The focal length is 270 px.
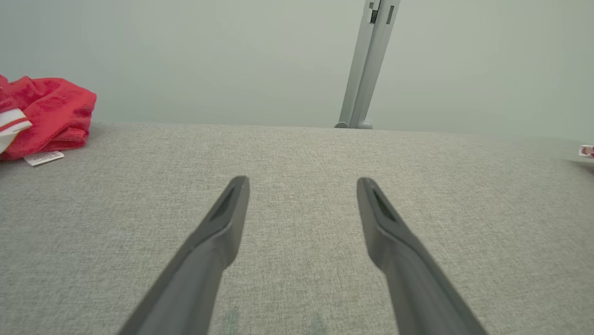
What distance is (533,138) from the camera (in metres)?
0.46

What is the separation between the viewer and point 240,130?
341 millimetres

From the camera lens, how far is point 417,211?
0.768 feet

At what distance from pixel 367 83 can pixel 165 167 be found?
534 mm

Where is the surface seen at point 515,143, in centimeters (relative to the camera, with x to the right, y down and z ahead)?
(33.4, -3.7, 41.3)

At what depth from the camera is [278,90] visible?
616 mm

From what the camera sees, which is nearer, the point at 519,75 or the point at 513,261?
the point at 513,261

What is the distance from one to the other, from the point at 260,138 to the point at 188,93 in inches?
13.98

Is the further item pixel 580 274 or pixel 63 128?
pixel 63 128

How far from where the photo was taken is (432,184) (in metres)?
0.27

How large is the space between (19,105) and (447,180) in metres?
0.42

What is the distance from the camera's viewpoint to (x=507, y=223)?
0.776 feet

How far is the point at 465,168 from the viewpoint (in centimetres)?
30.9

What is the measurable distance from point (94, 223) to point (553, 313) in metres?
0.32

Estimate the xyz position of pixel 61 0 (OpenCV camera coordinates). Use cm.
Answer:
(-41.8, -29.7, 45.7)

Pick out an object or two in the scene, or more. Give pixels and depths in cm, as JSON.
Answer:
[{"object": "small white label", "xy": [43, 157], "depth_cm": 24.0}]

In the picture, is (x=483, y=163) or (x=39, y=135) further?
(x=483, y=163)

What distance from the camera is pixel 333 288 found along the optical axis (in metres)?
0.17
